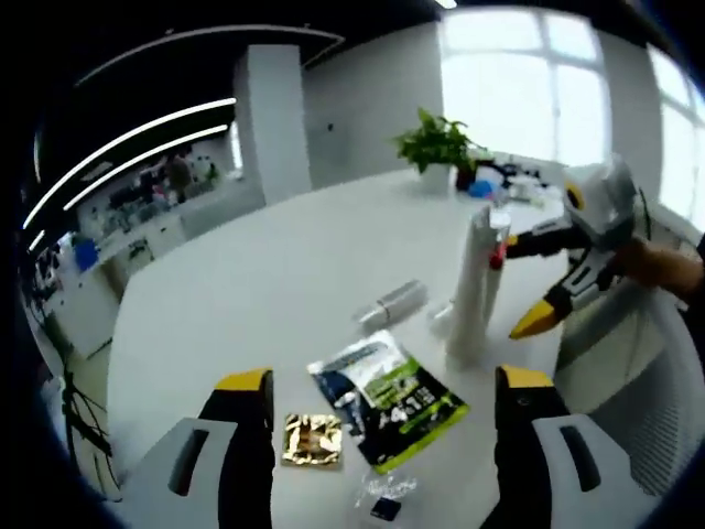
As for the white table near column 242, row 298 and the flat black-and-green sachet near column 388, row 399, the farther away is the white table.
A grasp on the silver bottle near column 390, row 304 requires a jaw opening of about 4.6 cm.
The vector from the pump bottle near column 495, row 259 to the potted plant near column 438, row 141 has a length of 87.3 cm.
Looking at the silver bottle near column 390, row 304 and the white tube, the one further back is the silver bottle.
